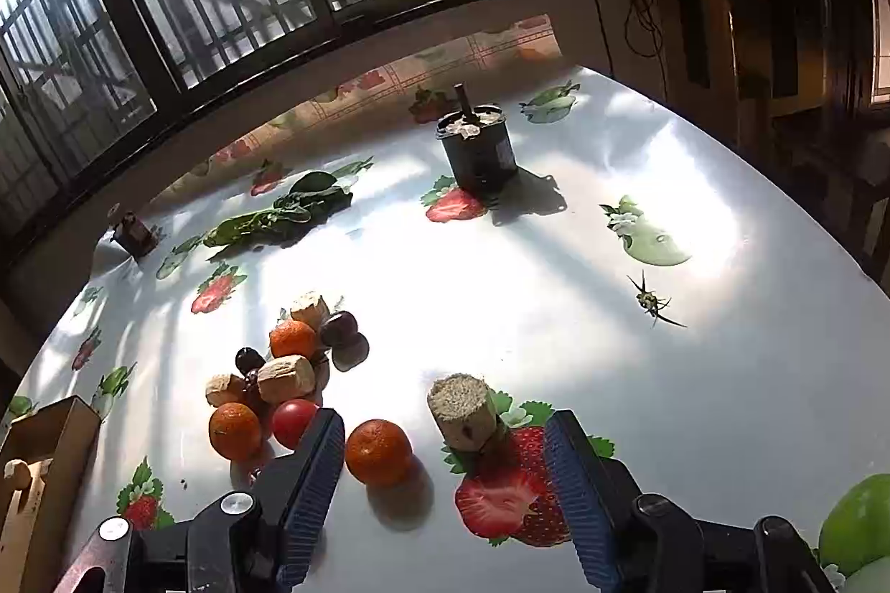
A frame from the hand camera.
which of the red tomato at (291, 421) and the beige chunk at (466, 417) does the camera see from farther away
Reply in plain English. the red tomato
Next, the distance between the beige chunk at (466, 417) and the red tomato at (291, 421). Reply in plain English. About 9.9 cm apart.
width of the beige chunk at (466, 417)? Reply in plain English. Around 2.6 cm across.
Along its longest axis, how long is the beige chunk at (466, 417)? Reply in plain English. About 3.8 cm.
